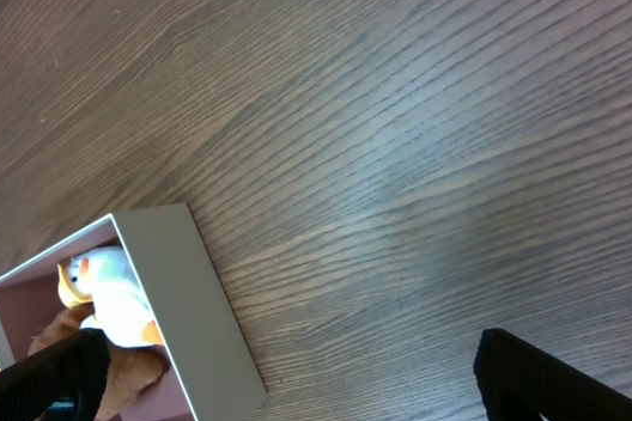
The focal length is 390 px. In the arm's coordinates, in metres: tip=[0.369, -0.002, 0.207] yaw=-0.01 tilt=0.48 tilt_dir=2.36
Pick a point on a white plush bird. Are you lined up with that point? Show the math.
White plush bird: at (96, 275)
Going straight down, the gripper lands at: (386, 228)
Offset right in the picture ~ -0.242 m
Offset up in the picture ~ -0.049 m
Picture right, in the arm's axes = (cos(yaw), sin(yaw)) = (cos(-0.01), sin(-0.01)) = (1.000, -0.010)
Picture up, in the arm's axes = (-sin(yaw), cos(yaw)) = (0.010, 1.000)
Move = offset right * picture right + offset up * picture up = -0.242 * (1.000, -0.010) + (-0.049) * (0.010, 1.000) = (-0.242, -0.047) m
Goal = tip + move = (0.369, -0.002) + (-0.242, -0.047) = (0.127, -0.049) m
Length of the move = sqrt((-0.242)**2 + (-0.047)**2) = 0.247 m
Lined up (within 0.02 m)? 0.247 >= 0.02, so no
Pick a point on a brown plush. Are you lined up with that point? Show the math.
Brown plush: at (137, 366)
Going straight down, the gripper lands at: (386, 228)
Offset right in the picture ~ -0.220 m
Offset up in the picture ~ -0.140 m
Picture right, in the arm's axes = (cos(yaw), sin(yaw)) = (cos(-0.01), sin(-0.01)) = (1.000, -0.010)
Picture up, in the arm's axes = (-sin(yaw), cos(yaw)) = (0.010, 1.000)
Move = offset right * picture right + offset up * picture up = -0.220 * (1.000, -0.010) + (-0.140) * (0.010, 1.000) = (-0.221, -0.138) m
Goal = tip + move = (0.369, -0.002) + (-0.221, -0.138) = (0.148, -0.140) m
Length of the move = sqrt((-0.221)**2 + (-0.138)**2) = 0.261 m
Lined up (within 0.02 m)? 0.261 >= 0.02, so no
